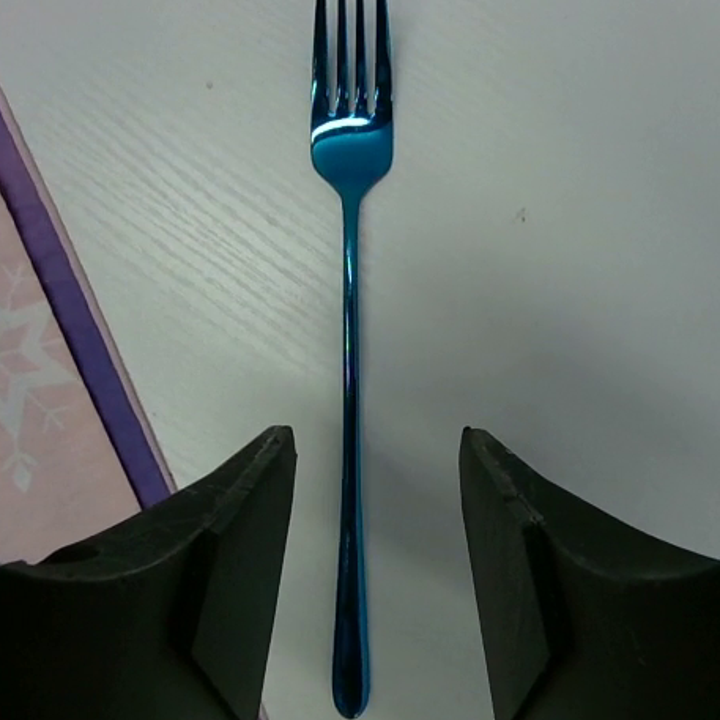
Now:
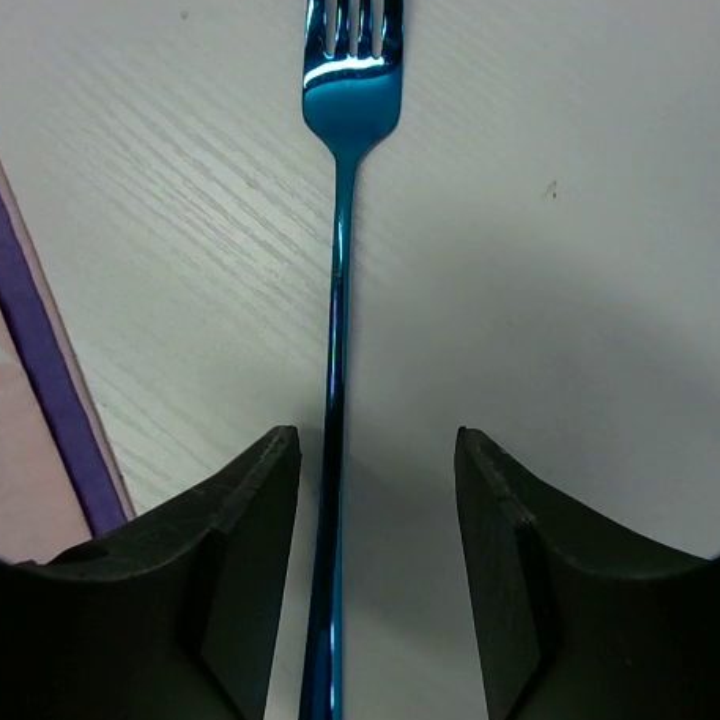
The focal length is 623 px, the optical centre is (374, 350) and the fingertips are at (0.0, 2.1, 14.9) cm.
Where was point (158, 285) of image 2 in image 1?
[196, 310]
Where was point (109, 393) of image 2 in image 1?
[158, 403]
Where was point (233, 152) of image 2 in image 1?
[255, 196]
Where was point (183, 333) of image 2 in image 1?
[219, 349]
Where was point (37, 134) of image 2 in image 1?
[89, 189]
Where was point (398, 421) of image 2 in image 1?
[404, 416]
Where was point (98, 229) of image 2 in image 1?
[143, 265]
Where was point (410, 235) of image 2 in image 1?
[407, 258]
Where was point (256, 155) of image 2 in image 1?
[274, 197]
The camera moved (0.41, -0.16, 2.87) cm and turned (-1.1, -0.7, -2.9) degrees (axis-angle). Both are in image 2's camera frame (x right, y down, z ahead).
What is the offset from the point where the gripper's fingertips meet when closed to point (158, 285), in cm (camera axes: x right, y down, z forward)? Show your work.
Same point in image 1: (196, 310)
Lens distortion: small
Without the rotation = (196, 310) rotated by (1.1, 0.7, 2.9) degrees = (206, 289)
Parallax in x = 206 - 158 = 48 px
Pixels from centre = 206 - 374 = -168 px
Depth = (focal length · move right - pixels from centre · move ahead) / parallax = (623 · 0.41 - (-168) · 2.87) / 48 = (255.43 - (-482.16)) / 48 = 737.59 / 48 = 15.4 cm
Right of the camera = (x - centre x) · depth / focal length = (158 - 374) · 15.4 / 623 = -5.3 cm
Down from the camera = (y - centre y) · depth / focal length = (285 - 350) · 15.4 / 623 = -1.6 cm
From the fingertips = (right, down, depth) - fingertips = (-5.3, -1.6, 15.4) - (0.0, 2.1, 14.9) = (-5.3, -3.7, 0.5) cm
Between the fingers? no
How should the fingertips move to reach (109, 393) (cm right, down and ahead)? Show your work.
Same point in image 1: (158, 403)
Lens distortion: small
Without the rotation = (158, 403) rotated by (1.1, 0.7, 2.9) degrees = (165, 380)
Parallax in x = 165 - 109 = 56 px
Pixels from centre = 165 - 374 = -209 px
Depth = (focal length · move right - pixels from centre · move ahead) / parallax = (623 · 0.41 - (-209) · 2.87) / 56 = (255.43 - (-599.83)) / 56 = 855.26 / 56 = 15.3 cm
Right of the camera = (x - centre x) · depth / focal length = (109 - 374) · 15.3 / 623 = -6.5 cm
Down from the camera = (y - centre y) · depth / focal length = (393 - 350) · 15.3 / 623 = 1.1 cm
From the fingertips = (right, down, depth) - fingertips = (-6.5, 1.1, 15.3) - (0.0, 2.1, 14.9) = (-6.5, -1.0, 0.4) cm
Between the fingers? no
